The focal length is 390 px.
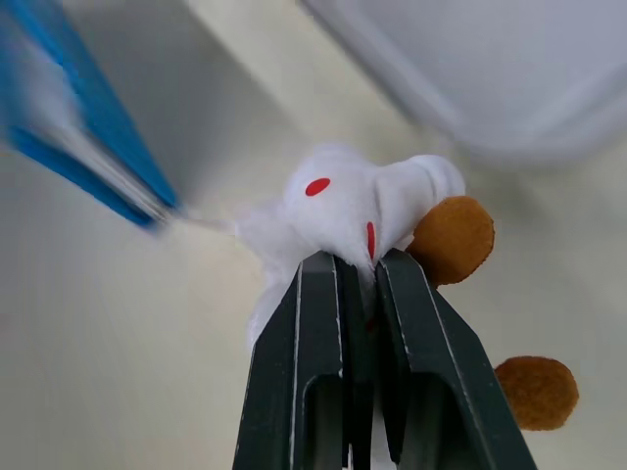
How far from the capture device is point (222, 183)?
0.585 ft

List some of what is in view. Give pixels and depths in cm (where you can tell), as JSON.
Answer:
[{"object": "toy", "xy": [343, 211], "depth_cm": 8.6}, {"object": "pack", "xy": [78, 147]}]

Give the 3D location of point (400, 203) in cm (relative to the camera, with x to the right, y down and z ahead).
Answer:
(2.0, -0.7, 9.0)

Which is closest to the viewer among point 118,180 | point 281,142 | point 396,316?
point 396,316

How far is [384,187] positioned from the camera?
0.301 ft

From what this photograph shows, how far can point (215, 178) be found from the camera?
0.589 ft

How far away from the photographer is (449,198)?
0.09 metres

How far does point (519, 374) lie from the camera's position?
82 mm

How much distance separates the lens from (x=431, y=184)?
0.10 meters

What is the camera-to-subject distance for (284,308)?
0.227 ft

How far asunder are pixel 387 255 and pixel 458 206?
0.063 ft

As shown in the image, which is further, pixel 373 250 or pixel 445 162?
pixel 445 162

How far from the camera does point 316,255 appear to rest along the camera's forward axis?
85mm

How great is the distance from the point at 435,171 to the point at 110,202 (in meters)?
0.13

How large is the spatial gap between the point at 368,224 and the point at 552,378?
51 millimetres

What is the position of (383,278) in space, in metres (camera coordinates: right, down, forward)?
(0.014, 0.009, 0.076)

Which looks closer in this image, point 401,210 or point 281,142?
point 401,210

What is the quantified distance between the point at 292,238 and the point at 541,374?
62mm
